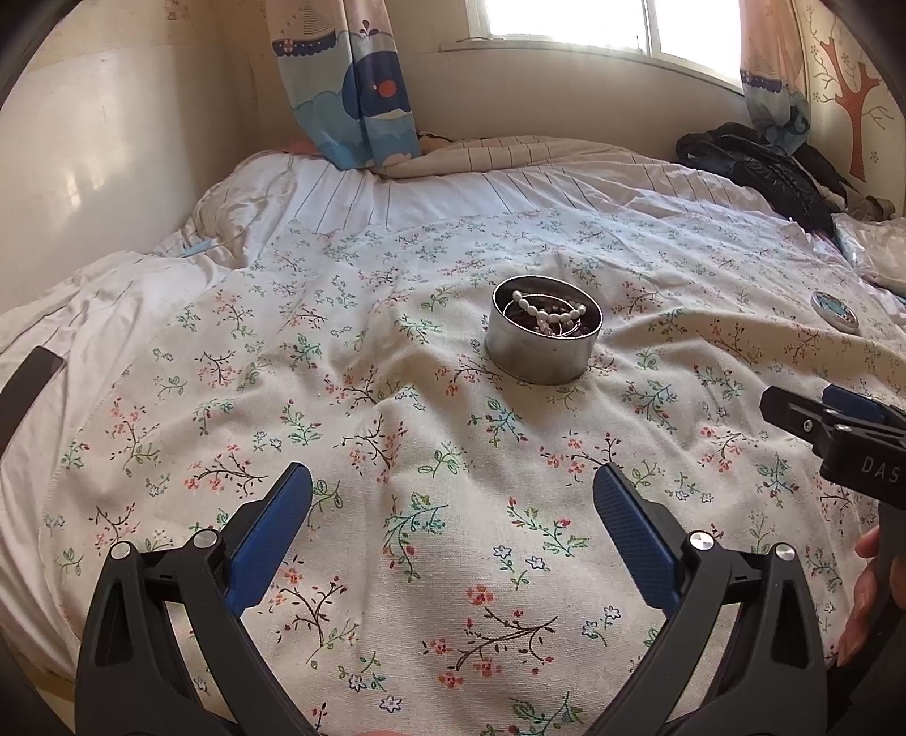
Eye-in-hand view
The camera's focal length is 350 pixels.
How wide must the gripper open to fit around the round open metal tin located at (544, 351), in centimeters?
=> 9 centimeters or so.
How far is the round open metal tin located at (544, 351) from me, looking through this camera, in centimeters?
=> I'd estimate 26 centimeters.
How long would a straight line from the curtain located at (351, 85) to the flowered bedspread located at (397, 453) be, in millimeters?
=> I get 961 millimeters.
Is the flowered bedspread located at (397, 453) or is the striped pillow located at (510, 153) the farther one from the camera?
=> The striped pillow, I'd say.
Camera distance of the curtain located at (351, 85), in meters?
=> I'd say 0.68 meters.
